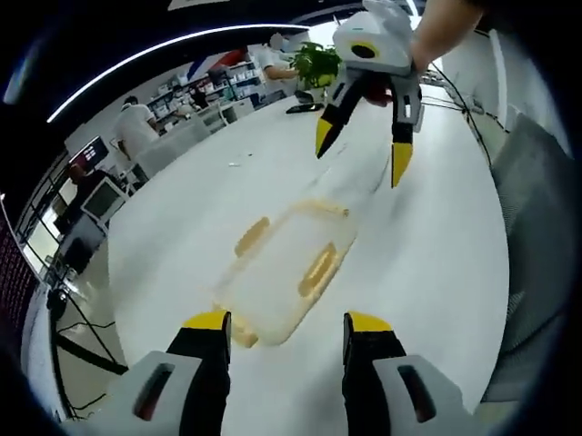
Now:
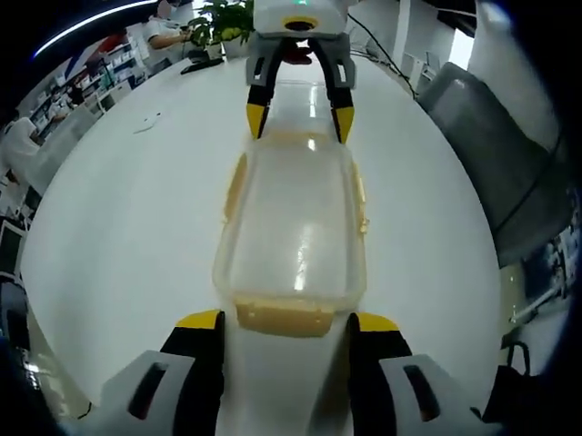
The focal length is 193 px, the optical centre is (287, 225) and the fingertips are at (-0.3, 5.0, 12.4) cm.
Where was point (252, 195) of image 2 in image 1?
[267, 246]
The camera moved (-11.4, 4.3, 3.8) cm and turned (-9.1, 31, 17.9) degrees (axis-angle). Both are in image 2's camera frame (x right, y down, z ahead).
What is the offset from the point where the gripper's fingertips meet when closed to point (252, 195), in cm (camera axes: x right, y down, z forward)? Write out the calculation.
In image 1: (267, 246)
Lens distortion: small
With the camera's turn undone = (267, 246) rotated by (9.1, -31, -17.9) degrees = (150, 242)
Disparity in x = 150 − 252 = -102 px
Pixels from centre = 150 − 287 = -137 px
Depth = (focal length × move right − pixels from centre × move ahead) / disparity = (193 × (-11.4) − (-137) × 3.8) / (-102) = (-2200.2 − (-520.6)) / (-102) = -1679.6 / (-102) = 16.5 cm
Right of the camera = (x − centre x) × depth / focal length = (252 − 287) × 16.5 / 193 = -3.0 cm
Down from the camera = (y − centre y) × depth / focal length = (195 − 225) × 16.5 / 193 = -2.6 cm
Offset = (right, down, depth) − fingertips = (-3.0, -2.6, 16.5) − (-0.3, 5.0, 12.4) = (-2.7, -7.6, 4.1) cm
If I closed now, would that point be between the fingertips? no
